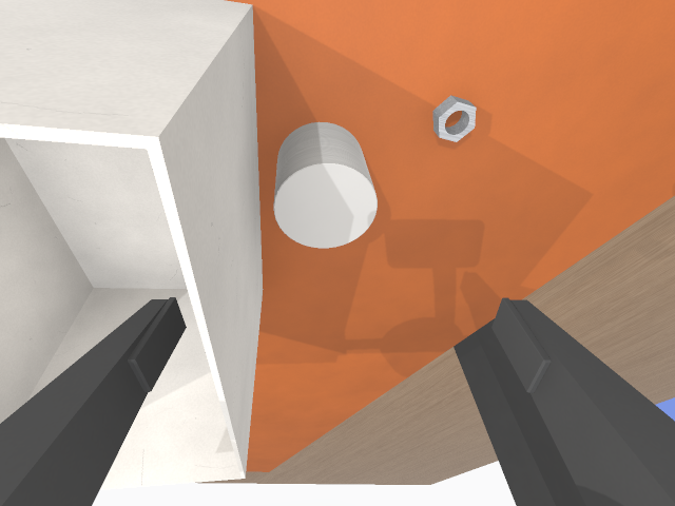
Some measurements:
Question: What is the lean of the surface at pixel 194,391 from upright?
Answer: Roughly 0°

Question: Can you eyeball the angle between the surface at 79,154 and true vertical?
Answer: Roughly 90°

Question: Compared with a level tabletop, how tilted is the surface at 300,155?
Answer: Roughly 90°

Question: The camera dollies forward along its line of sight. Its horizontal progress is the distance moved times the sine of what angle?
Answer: Roughly 44°

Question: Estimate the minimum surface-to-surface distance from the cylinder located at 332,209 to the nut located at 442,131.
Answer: Roughly 0.03m

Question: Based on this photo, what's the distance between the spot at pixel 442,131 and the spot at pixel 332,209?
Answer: Roughly 0.06m

